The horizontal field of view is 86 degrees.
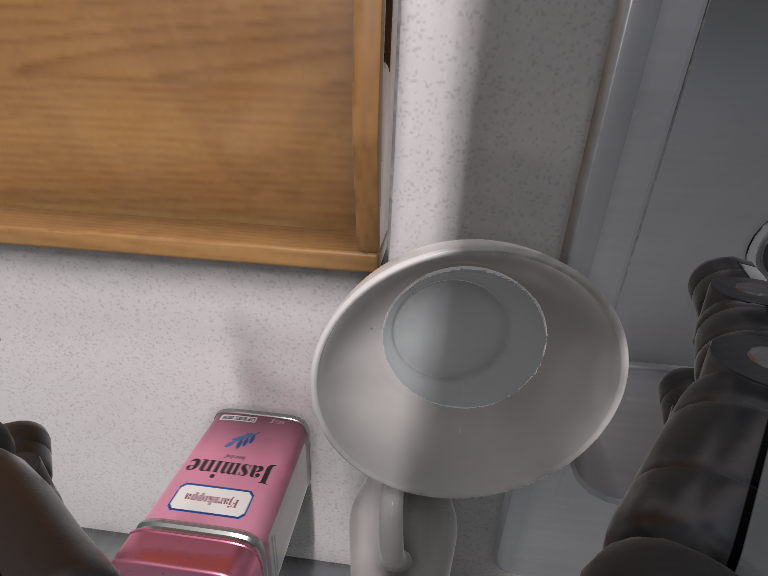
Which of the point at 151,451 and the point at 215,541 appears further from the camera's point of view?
the point at 151,451

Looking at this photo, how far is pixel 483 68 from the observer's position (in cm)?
20.3

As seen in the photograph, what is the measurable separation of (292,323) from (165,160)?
122mm

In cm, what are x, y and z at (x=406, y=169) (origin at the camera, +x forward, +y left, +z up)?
(22.7, -1.2, 6.5)

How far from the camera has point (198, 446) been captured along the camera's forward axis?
0.919 feet

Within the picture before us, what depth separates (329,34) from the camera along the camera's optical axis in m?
0.197

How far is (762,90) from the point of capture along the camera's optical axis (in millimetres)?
336

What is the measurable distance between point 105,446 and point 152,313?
0.491ft

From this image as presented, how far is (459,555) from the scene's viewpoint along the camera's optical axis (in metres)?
0.352

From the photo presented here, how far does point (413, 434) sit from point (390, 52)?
20.5 centimetres

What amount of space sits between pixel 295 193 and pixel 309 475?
22.3 centimetres

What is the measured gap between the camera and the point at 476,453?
245 millimetres

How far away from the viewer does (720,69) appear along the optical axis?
13.12 inches

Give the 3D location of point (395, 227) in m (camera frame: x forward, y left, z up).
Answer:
(0.241, -0.007, 0.035)

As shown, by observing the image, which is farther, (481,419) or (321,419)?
(481,419)

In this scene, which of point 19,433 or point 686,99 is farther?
point 686,99

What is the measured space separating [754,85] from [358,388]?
399 mm

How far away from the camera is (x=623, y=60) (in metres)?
0.192

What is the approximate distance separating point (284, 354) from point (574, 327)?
185mm

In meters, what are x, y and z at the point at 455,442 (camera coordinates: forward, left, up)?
(0.250, -0.043, -0.094)

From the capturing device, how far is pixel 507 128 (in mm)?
213

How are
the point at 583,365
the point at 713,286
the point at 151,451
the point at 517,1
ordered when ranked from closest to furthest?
1. the point at 713,286
2. the point at 517,1
3. the point at 583,365
4. the point at 151,451

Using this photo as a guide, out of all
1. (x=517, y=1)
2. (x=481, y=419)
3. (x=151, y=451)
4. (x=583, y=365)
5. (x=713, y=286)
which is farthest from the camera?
(x=151, y=451)
